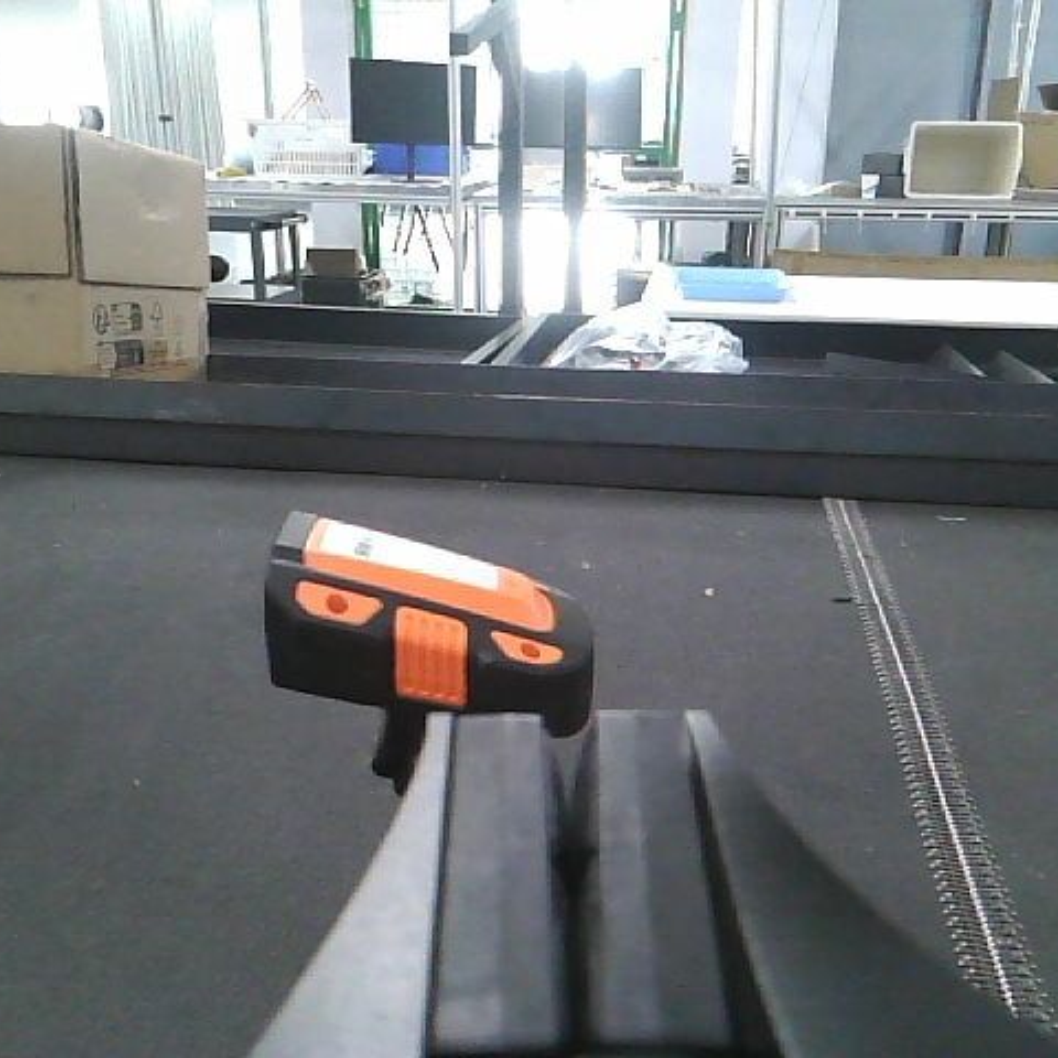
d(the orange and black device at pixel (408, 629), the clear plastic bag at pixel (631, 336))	140.2 centimetres.
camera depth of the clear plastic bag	167.6 centimetres.
